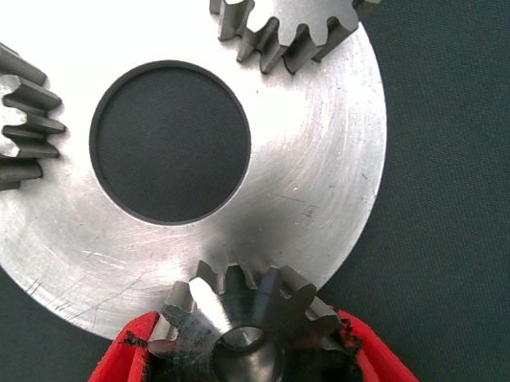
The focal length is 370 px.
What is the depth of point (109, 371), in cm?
7.5
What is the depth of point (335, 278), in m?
0.132
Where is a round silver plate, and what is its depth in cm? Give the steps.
Position in the image: (100, 265)
Edges: (43, 169), (382, 169)
Apparent size = 382 - 43 = 339 px
True size: about 10.9 cm
Distance from the camera = focal length * true size / apparent size = 370 * 10.9 / 339 = 11.9 cm
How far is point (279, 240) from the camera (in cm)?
12.3
